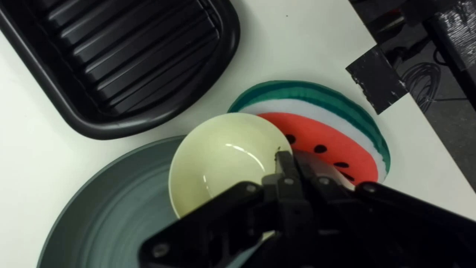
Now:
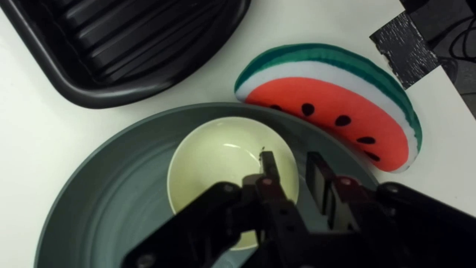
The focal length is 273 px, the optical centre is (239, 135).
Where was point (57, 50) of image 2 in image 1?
[67, 87]
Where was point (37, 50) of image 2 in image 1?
[50, 88]
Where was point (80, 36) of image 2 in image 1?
[86, 71]
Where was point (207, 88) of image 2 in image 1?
[202, 116]
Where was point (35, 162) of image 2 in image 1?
[47, 185]
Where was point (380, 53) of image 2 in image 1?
[356, 82]
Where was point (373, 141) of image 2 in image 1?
[347, 166]
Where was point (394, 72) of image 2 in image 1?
[368, 99]
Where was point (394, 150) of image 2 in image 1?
[365, 173]
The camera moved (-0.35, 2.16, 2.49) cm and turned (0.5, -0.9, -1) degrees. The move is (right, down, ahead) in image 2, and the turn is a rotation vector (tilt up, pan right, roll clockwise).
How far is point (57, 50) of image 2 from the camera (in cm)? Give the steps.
In image 1: (67, 87)
Lens distortion: small
Corrected for the turn = (67, 87) rotated by (-0.5, 0.9, 1) degrees = (74, 87)
Shift in y = 87 − 50 = 37 px
Pixels from centre = 87 − 135 = -48 px
Depth = (focal length × move down − pixels from centre × move ahead) ÷ shift = (273 × 2.16 − (-48) × 2.49) ÷ 37 = (589.68 − (-119.52)) ÷ 37 = 709.2 ÷ 37 = 19.2 cm
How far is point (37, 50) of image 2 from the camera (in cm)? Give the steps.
In image 1: (50, 88)
Lens distortion: small
Corrected for the turn = (50, 88) rotated by (-0.5, 0.9, 1) degrees = (57, 88)
Shift in y = 88 − 50 = 38 px
Pixels from centre = 88 − 135 = -47 px
Depth = (focal length × move down − pixels from centre × move ahead) ÷ shift = (273 × 2.16 − (-47) × 2.49) ÷ 38 = (589.68 − (-117.03)) ÷ 38 = 706.71 ÷ 38 = 18.6 cm
